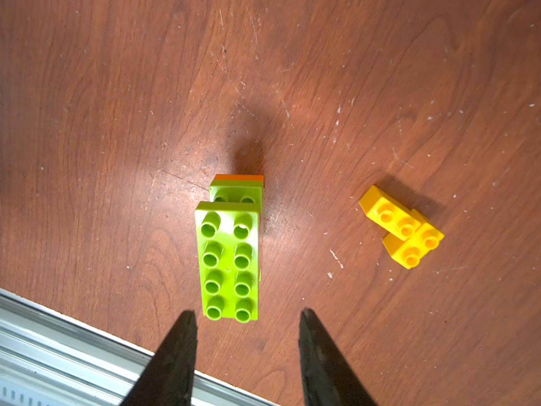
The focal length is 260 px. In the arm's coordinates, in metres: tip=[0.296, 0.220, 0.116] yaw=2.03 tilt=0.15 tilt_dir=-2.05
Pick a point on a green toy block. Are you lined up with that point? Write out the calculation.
Green toy block: at (230, 262)
Spot straight below the gripper: (259, 250)
Gap right in the picture ≈ -0.015 m
Gap up in the picture ≈ -0.008 m
Picture right, in the arm's axes = (cos(yaw), sin(yaw)) = (cos(2.03), sin(2.03)) = (-0.443, 0.896)
Picture up, in the arm's axes = (-sin(yaw), cos(yaw)) = (-0.896, -0.443)
Move = gap right × picture right + gap up × picture up = -0.015 × (-0.443, 0.896) + (-0.008) × (-0.896, -0.443) = (0.014, -0.010) m
New position = tip + move = (0.296, 0.220) + (0.014, -0.010) = (0.310, 0.210) m
Distance to move = √(0.014² + (-0.010)²) = 0.017 m
Lined up (within 0.02 m)? 0.017 < 0.02, so yes
